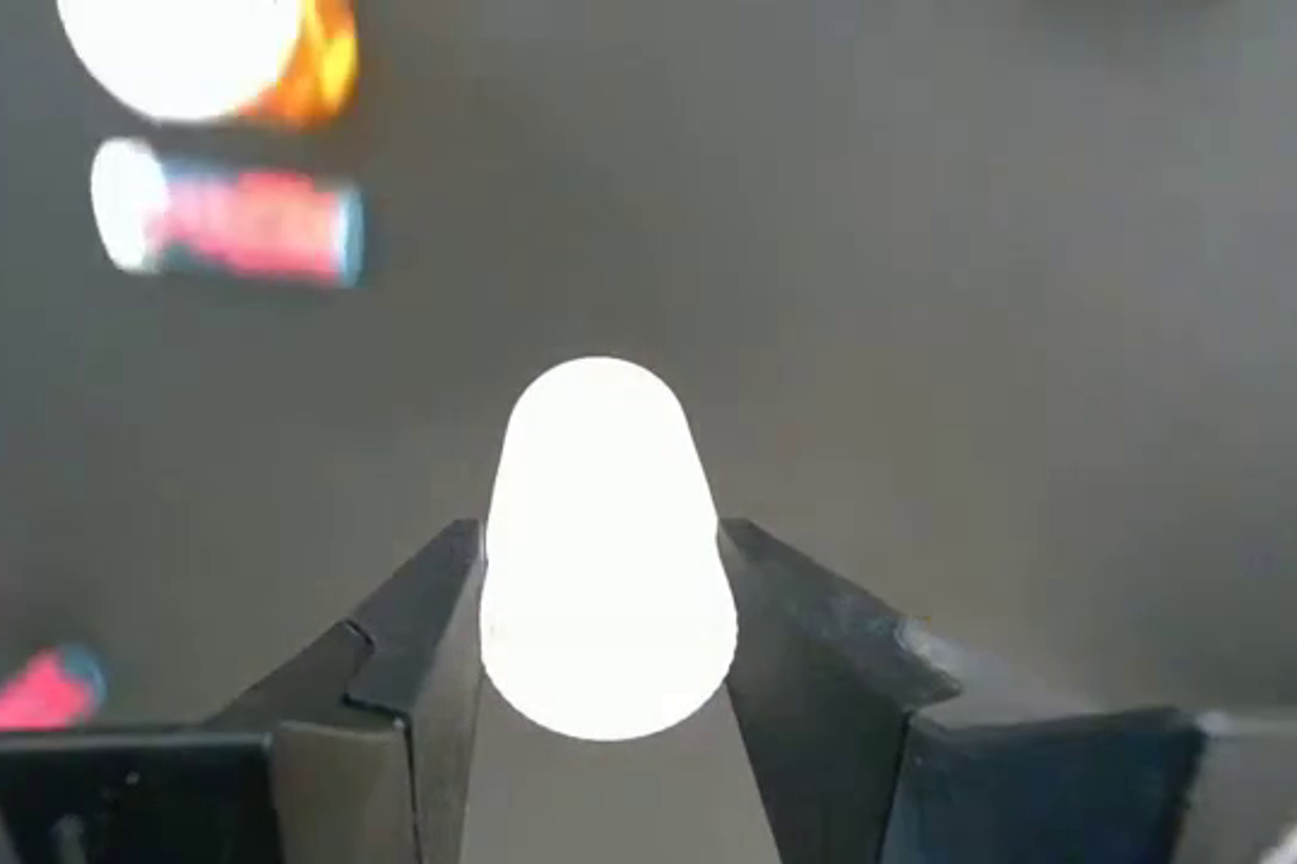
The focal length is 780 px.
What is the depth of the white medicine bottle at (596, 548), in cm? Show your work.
Physical span ≈ 2.9 cm
Endpoints: (487, 548), (715, 548)
Apparent span = 715 - 487 = 228 px
Depth = focal length * physical span / apparent span = 780 * 2.9 / 228 = 9.9 cm
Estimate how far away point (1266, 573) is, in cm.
23.5
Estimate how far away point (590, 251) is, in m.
0.221
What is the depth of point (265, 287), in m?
0.227
